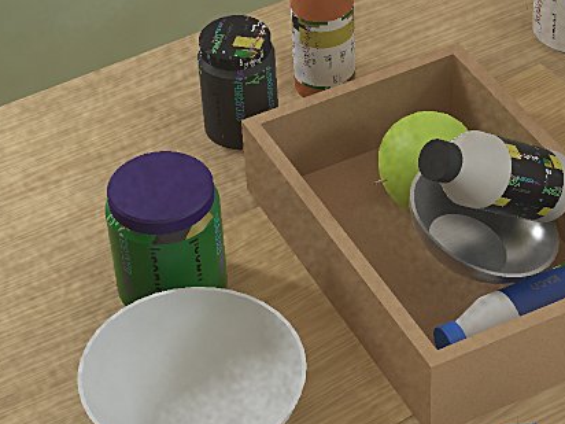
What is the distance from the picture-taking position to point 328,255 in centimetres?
130.6

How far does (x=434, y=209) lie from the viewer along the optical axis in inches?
52.51

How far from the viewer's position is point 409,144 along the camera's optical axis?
1.35m

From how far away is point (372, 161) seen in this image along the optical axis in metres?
1.45

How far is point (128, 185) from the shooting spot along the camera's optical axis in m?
1.29

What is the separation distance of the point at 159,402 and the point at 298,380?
0.372 feet

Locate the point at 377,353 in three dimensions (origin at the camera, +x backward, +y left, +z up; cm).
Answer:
(-127.9, -7.0, -10.4)

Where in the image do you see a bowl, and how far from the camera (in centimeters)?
(192, 378), 128.4 centimeters

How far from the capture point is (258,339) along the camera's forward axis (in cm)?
127.4

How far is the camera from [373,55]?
1.56 m

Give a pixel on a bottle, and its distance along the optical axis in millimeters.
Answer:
(501, 174), 1245 millimeters

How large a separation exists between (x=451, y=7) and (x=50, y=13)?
1.358 feet

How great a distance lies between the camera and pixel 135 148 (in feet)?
4.88

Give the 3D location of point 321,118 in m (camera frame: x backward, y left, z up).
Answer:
(-1.412, -0.032, 0.076)
